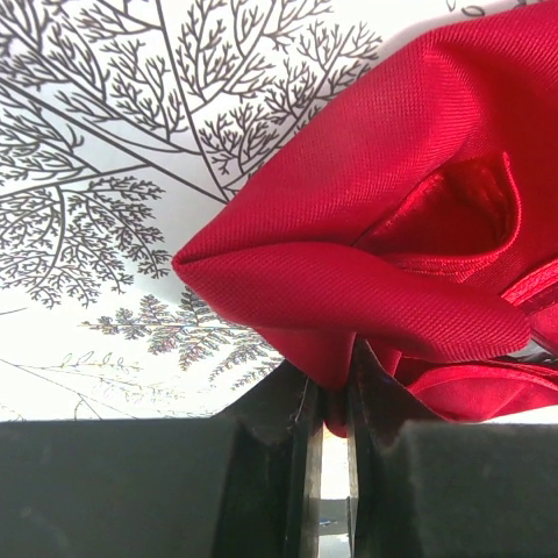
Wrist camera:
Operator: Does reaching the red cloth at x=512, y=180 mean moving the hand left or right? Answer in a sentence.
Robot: The red cloth at x=512, y=180 is positioned to the gripper's right.
